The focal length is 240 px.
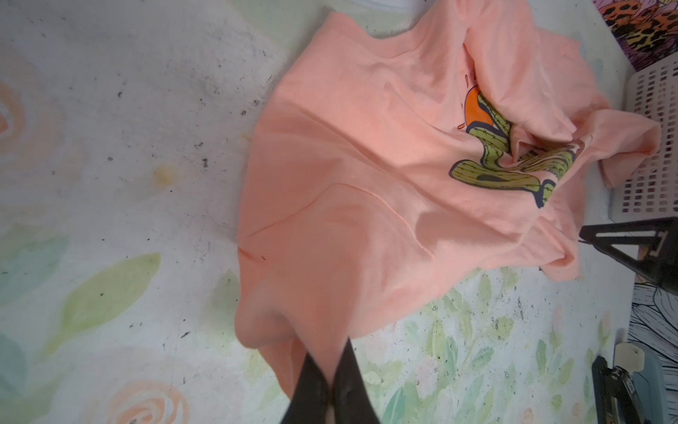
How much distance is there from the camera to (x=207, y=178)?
0.514 feet

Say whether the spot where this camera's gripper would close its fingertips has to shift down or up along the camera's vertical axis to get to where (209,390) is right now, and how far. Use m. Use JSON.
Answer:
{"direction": "down", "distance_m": 0.065}

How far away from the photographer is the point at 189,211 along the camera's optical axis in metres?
0.153

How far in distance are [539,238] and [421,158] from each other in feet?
0.674

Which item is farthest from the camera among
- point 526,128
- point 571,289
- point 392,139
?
point 571,289

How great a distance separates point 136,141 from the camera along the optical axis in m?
0.140

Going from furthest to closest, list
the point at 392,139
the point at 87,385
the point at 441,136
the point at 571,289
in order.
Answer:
the point at 571,289 > the point at 441,136 > the point at 392,139 > the point at 87,385

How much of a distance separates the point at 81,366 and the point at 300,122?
0.617ft

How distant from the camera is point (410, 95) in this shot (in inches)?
8.31

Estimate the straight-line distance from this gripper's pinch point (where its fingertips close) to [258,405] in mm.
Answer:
127

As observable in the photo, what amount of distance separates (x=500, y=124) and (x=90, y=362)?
404 millimetres

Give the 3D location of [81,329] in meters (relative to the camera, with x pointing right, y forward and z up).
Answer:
(-0.138, 0.132, -0.065)

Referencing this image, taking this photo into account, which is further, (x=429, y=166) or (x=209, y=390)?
(x=429, y=166)

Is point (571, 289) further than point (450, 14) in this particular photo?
Yes

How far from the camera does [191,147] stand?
15.3cm

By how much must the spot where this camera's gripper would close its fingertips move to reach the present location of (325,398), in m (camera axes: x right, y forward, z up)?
(-0.001, -0.033, 0.004)

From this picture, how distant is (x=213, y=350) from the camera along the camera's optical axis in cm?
16.0

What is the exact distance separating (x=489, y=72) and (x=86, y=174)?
34.4 cm

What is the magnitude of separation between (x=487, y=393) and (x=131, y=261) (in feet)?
1.261

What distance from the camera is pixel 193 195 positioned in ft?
0.503

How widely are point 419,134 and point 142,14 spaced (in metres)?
0.214

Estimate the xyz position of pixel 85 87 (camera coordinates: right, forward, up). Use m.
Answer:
(-0.135, 0.131, 0.060)

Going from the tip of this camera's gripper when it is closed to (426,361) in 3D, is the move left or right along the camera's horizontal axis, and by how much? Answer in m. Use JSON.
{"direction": "right", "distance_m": 0.098}

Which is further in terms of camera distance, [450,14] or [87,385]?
[450,14]

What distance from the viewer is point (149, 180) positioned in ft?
0.471

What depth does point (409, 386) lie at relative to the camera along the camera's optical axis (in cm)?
23.3

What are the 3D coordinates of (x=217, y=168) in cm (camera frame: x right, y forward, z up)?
(-7.5, 15.9, 2.3)
